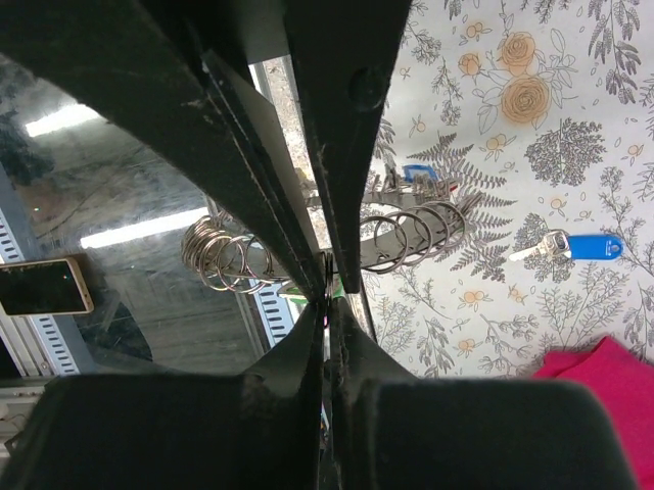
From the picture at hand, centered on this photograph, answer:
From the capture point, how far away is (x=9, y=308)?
23.13 inches

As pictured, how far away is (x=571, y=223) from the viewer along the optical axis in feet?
1.211

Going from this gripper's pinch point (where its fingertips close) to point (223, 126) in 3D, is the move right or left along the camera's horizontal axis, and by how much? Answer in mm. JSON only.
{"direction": "left", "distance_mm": 18}

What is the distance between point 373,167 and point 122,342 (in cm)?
43.7

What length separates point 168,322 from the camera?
53.2cm

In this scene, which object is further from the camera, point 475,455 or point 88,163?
point 88,163

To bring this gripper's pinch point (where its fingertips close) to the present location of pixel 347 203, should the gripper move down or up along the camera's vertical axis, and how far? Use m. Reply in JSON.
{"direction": "up", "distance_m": 0.030}

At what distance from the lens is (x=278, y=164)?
95 millimetres

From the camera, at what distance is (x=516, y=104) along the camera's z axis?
0.349 metres

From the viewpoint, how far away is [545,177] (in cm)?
36.2

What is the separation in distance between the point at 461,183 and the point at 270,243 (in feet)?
1.047

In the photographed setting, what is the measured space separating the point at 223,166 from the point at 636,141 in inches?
15.25

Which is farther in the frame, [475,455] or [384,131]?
[384,131]

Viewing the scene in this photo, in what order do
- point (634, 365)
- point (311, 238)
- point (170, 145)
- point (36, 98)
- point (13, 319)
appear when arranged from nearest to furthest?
1. point (170, 145)
2. point (311, 238)
3. point (634, 365)
4. point (36, 98)
5. point (13, 319)

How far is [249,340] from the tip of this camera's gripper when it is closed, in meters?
0.385

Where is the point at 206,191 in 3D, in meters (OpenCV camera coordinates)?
(-0.026, -0.012, 0.085)

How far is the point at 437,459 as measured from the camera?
3.0 cm

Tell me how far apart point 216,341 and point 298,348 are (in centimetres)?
46.5

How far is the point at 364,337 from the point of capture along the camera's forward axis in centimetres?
9.9

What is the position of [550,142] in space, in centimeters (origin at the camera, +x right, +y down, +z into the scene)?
(19.5, -9.5, 35.2)

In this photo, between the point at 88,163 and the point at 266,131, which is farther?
the point at 88,163

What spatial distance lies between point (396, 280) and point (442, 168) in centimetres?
12.6

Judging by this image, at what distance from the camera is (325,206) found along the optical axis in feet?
0.319

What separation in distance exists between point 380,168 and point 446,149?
0.211 feet

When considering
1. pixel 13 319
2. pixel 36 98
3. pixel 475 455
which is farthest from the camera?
pixel 13 319

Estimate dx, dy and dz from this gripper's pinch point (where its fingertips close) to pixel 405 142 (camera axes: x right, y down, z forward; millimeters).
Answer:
(72, -121, 234)

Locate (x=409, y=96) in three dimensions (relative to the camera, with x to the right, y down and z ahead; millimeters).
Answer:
(73, -142, 369)
